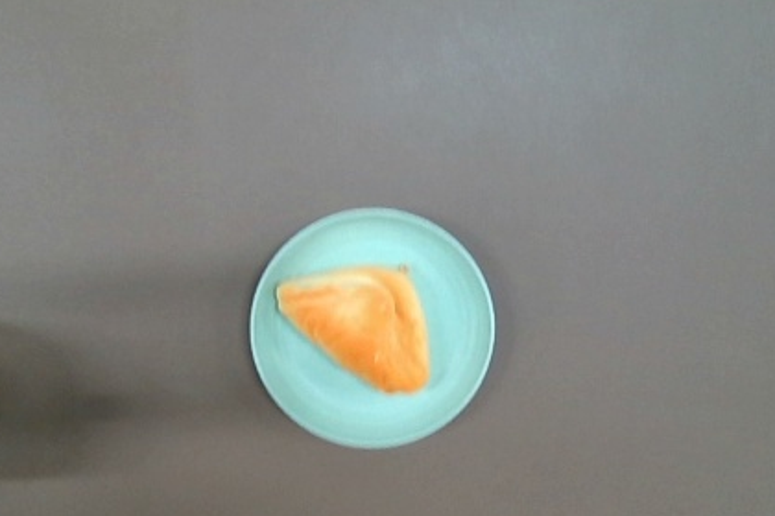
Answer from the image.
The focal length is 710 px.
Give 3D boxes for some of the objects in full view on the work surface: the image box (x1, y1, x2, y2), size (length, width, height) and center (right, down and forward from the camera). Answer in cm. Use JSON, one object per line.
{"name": "light green plate", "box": [251, 208, 495, 448], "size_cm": [19.8, 19.6, 1.8], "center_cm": [-1.3, 6.0, 59.2]}

